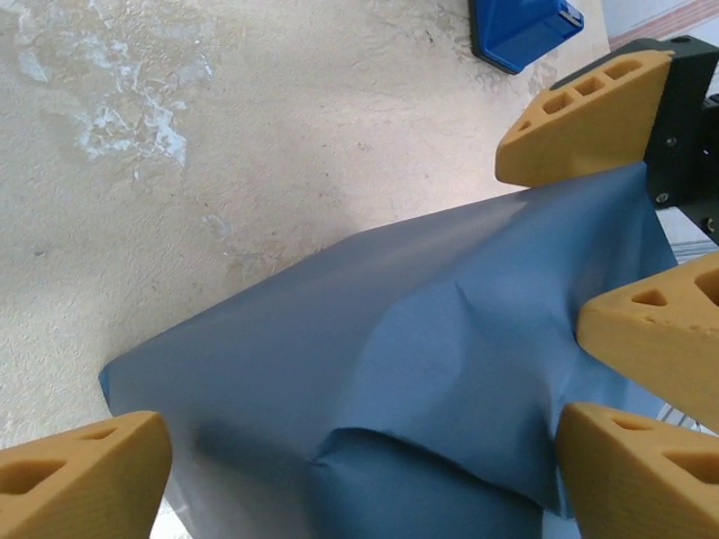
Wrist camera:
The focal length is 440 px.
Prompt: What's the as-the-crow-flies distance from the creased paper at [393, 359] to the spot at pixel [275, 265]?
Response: 0.151 metres.

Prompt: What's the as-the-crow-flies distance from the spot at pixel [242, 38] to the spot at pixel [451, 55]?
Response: 0.178 metres.

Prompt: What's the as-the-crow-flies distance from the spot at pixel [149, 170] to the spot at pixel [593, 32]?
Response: 0.555 metres.

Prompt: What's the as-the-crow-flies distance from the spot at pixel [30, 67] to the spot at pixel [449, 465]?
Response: 0.200 metres.

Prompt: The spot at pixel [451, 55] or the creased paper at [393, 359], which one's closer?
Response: The creased paper at [393, 359].

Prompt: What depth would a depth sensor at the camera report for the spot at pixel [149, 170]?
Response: 0.189 metres.

